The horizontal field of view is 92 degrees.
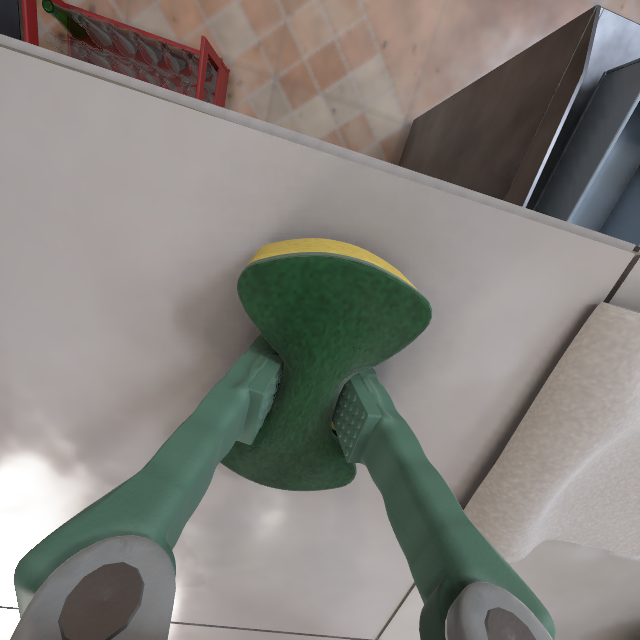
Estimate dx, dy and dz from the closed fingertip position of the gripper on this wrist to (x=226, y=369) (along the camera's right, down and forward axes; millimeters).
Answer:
(-38, 3, 8)

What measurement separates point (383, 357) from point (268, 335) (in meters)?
0.040

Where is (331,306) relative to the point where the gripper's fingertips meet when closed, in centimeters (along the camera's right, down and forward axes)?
(0.9, -2.4, -3.9)

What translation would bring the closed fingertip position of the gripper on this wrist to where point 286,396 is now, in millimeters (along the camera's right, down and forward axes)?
(-7, 7, -24)

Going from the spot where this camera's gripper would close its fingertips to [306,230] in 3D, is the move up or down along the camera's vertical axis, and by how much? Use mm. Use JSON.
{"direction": "up", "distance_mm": 55}

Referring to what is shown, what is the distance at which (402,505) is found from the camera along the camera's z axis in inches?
3.20

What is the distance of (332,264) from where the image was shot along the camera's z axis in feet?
0.297

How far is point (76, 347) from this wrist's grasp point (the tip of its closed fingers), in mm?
102

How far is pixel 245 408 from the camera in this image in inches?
3.64

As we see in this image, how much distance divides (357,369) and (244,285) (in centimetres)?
4.8

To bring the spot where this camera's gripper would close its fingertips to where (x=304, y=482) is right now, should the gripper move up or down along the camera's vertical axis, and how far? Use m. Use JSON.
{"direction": "down", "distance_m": 0.048}

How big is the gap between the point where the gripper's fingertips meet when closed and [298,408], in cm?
2.7

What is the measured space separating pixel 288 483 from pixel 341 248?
0.098 metres

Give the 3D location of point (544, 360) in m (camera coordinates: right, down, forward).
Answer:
(0.108, 0.019, 0.147)

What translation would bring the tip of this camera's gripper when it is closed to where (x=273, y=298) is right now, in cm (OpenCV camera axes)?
(-0.9, -2.7, -3.9)

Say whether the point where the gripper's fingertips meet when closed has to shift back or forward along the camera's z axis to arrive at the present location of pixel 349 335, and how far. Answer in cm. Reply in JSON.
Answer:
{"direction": "back", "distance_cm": 3.5}

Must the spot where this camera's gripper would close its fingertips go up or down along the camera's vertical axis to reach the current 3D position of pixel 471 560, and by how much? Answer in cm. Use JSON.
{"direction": "down", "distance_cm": 3.0}

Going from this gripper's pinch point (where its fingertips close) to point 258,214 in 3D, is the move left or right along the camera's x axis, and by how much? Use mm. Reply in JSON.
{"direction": "left", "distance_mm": 18}

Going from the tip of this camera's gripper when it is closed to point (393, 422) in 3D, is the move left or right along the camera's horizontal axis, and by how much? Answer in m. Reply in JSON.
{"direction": "right", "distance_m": 0.029}

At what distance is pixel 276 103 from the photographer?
3.228 feet
